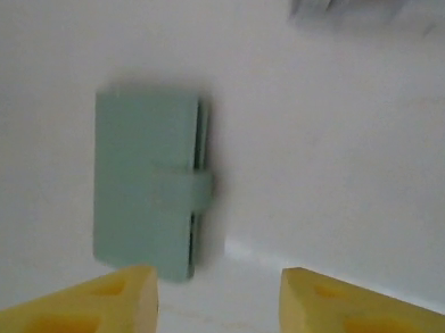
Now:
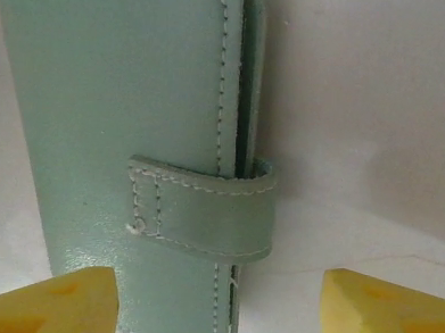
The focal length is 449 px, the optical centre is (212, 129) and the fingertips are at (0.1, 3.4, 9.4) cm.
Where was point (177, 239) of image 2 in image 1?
[169, 203]
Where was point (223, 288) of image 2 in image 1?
[184, 230]
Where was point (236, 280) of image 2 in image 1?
[193, 224]
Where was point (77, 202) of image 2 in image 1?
[121, 196]
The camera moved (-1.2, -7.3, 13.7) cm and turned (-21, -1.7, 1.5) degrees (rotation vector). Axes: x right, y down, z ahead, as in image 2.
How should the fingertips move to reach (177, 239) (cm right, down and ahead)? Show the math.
Same point in image 1: (169, 203)
Lens distortion: small
Corrected for the turn = (169, 203) rotated by (21, 1.7, -1.5) degrees = (182, 37)
Disparity in y = 37 - 239 = -202 px
Pixels from centre = 37 - 129 = -92 px
Depth = (focal length * move down - pixels from centre * move ahead) / disparity = (449 * (-7.3) - (-92) * 13.7) / (-202) = (-3277.7 - (-1260.4)) / (-202) = -2017.3 / (-202) = 10.0 cm
Right of the camera = (x - centre x) * depth / focal length = (177 - 212) * 10.0 / 449 = -0.8 cm
Down from the camera = (y - centre y) * depth / focal length = (239 - 129) * 10.0 / 449 = 2.4 cm
From the fingertips = (right, down, depth) - fingertips = (-0.8, 2.4, 10.0) - (0.1, 3.4, 9.4) = (-0.9, -1.0, 0.6) cm
Is that point where the fingertips would close? maybe
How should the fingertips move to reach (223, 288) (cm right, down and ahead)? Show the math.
Same point in image 1: (184, 230)
Lens distortion: small
Corrected for the turn = (184, 230) rotated by (21, 1.7, -1.5) degrees = (198, 64)
Disparity in y = 64 - 288 = -224 px
Pixels from centre = 64 - 129 = -65 px
Depth = (focal length * move down - pixels from centre * move ahead) / disparity = (449 * (-7.3) - (-65) * 13.7) / (-224) = (-3277.7 - (-890.5)) / (-224) = -2387.2 / (-224) = 10.7 cm
Right of the camera = (x - centre x) * depth / focal length = (223 - 212) * 10.7 / 449 = 0.3 cm
Down from the camera = (y - centre y) * depth / focal length = (288 - 129) * 10.7 / 449 = 3.8 cm
From the fingertips = (right, down, depth) - fingertips = (0.3, 3.8, 10.7) - (0.1, 3.4, 9.4) = (0.2, 0.4, 1.3) cm
Is that point where the fingertips would close? maybe
